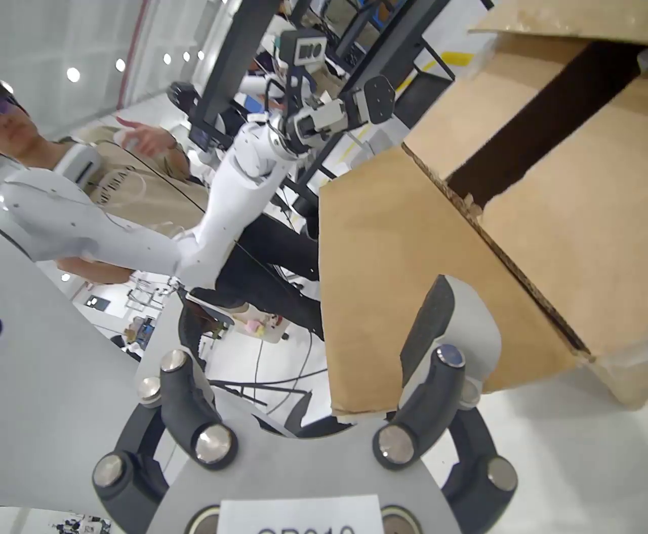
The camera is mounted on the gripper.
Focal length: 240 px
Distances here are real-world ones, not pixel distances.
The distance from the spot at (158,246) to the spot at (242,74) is 63.4cm.
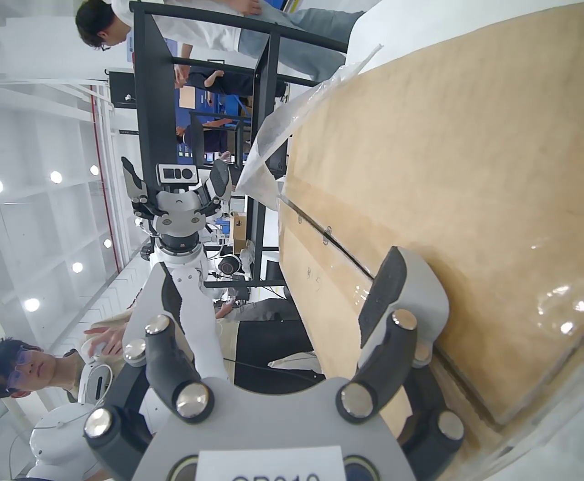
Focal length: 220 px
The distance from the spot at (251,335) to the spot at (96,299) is 514.7cm.
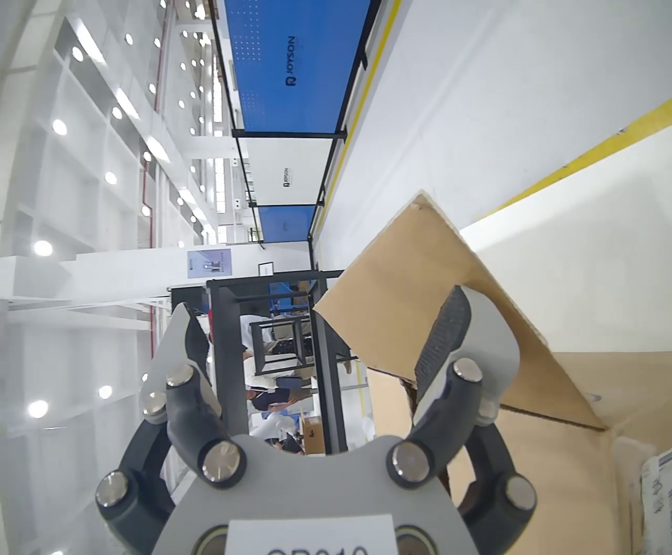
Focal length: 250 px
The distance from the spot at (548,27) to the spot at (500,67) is 22.3cm.
